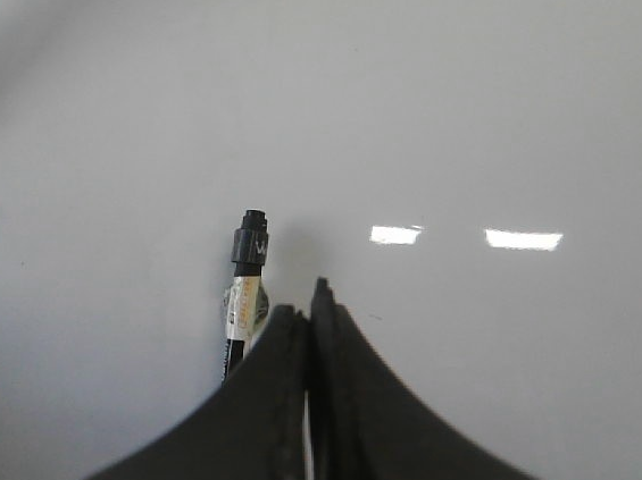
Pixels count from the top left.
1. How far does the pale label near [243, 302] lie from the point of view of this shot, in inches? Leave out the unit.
13.8
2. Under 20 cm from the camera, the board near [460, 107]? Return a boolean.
False
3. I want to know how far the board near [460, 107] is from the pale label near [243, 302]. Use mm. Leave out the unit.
196
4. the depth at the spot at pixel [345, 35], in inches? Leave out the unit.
15.2
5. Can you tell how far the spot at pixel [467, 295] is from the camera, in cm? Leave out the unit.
36.7
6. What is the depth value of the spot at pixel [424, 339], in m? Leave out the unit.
0.366
